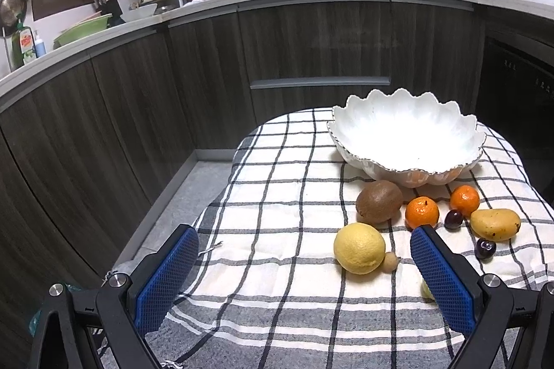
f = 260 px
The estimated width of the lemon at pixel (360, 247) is 5.3cm.
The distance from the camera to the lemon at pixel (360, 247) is 24.6cm.
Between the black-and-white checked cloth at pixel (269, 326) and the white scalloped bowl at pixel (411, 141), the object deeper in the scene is the white scalloped bowl.
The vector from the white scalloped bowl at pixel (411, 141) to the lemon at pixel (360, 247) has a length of 30.5cm.
